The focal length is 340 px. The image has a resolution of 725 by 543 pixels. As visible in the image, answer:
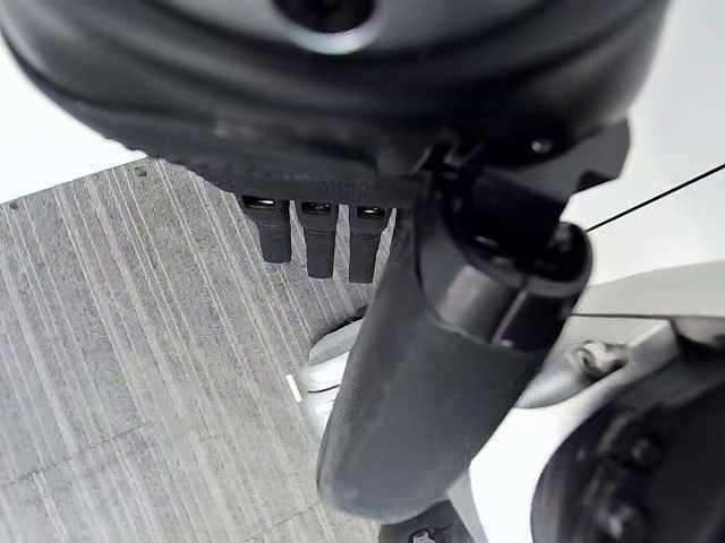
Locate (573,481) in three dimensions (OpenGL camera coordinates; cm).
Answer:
(3.8, -3.9, -6.8)

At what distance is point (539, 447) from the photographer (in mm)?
76

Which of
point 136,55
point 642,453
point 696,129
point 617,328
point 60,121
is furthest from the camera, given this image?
point 60,121

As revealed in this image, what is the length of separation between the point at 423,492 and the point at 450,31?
0.300 ft

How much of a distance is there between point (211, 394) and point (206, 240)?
229 millimetres

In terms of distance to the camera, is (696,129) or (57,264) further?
(57,264)

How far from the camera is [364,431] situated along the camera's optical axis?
0.076 meters

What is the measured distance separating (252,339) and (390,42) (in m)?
0.521

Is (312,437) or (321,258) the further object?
(312,437)

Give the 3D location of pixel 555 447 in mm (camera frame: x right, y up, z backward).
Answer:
(38, -35, -73)

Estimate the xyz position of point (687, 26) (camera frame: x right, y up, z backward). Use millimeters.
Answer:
(222, 186, -241)

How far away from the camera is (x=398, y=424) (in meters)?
0.070

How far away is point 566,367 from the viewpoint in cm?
7.8

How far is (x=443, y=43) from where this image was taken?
4.1cm

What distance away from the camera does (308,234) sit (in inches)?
5.18

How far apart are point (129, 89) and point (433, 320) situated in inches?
2.04

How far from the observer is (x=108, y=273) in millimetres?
497

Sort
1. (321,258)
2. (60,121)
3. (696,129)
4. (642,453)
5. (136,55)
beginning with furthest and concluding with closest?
(60,121)
(696,129)
(321,258)
(642,453)
(136,55)

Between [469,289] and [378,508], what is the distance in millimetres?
72

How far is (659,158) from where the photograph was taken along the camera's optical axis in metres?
0.298

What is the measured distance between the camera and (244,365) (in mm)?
507

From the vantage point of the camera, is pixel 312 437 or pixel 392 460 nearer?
pixel 392 460

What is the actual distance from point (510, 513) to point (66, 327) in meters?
0.613
